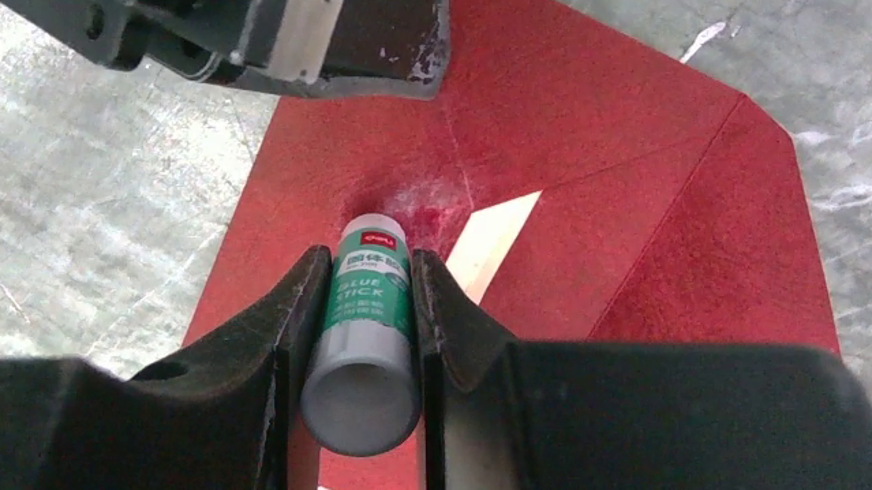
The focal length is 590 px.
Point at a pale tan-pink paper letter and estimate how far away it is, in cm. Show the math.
Position in the image: (493, 246)
Opposite edges: (467, 223), (509, 248)
Size in pixels = sqrt((509 - 467)**2 + (248 - 223)**2) = 49 px
True size ~ 1.4 cm
Depth = focal length * true size / size in pixels = 590 * 1.4 / 49 = 16.9 cm
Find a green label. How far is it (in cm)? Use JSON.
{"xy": [366, 294], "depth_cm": 11.6}
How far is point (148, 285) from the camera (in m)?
0.175
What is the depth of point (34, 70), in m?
0.157
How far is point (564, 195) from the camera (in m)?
0.163
